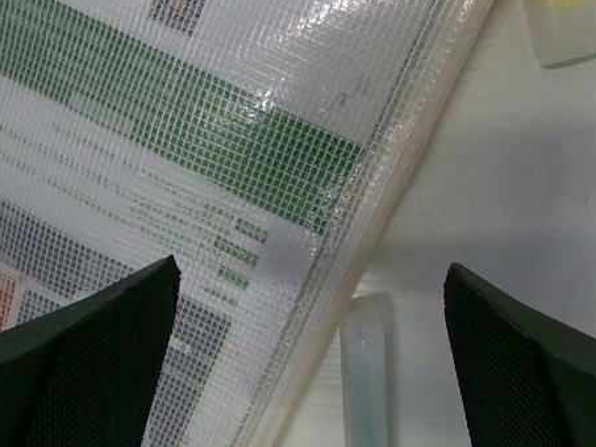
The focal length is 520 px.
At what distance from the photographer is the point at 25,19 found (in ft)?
0.680

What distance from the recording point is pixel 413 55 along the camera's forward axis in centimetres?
16.8

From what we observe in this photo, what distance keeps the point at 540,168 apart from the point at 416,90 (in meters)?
0.055

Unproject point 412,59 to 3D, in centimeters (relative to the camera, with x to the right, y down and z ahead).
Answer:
(3.8, -5.5, 16.9)

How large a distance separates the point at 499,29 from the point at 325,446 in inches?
7.24

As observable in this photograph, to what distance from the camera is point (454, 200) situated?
0.626ft

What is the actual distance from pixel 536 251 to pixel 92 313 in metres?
0.154

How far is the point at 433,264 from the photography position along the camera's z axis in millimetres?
198

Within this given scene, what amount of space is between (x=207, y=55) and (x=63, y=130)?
0.236 feet

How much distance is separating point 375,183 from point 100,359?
4.40 inches

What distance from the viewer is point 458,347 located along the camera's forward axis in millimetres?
131

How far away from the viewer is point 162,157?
205mm

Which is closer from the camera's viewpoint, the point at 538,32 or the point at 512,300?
the point at 512,300

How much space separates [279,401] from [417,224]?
0.094 meters

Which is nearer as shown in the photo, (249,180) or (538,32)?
(538,32)

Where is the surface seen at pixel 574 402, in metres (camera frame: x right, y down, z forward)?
(0.038, 0.025, 0.069)

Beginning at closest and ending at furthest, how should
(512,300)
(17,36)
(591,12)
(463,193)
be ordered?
(512,300)
(591,12)
(463,193)
(17,36)

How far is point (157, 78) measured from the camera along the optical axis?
0.648 feet

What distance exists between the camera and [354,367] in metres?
0.199

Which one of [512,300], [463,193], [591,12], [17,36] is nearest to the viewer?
[512,300]

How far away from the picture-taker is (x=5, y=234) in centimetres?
23.6

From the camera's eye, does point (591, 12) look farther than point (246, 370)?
No

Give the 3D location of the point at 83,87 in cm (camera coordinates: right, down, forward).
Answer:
(-8.5, -5.4, 20.8)
